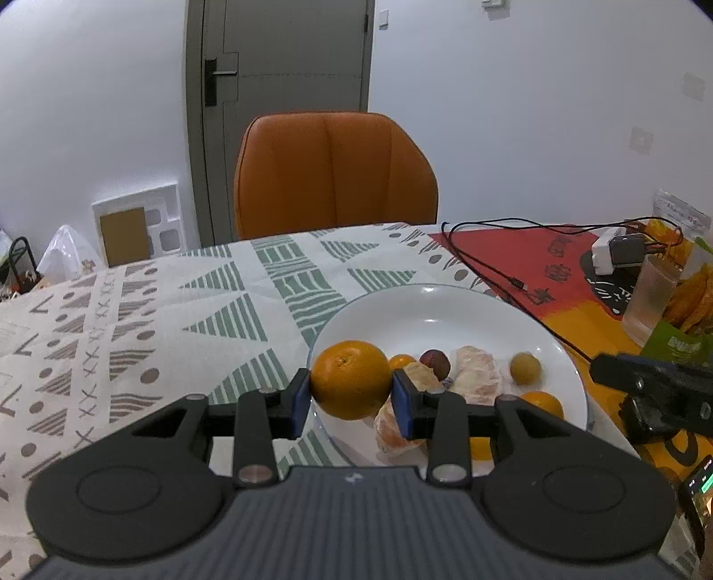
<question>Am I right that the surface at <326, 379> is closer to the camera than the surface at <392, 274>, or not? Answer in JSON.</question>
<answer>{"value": true}</answer>
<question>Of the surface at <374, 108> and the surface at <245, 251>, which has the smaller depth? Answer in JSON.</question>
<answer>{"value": "surface at <245, 251>"}</answer>
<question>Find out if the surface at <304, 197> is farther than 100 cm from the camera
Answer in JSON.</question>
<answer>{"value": false}</answer>
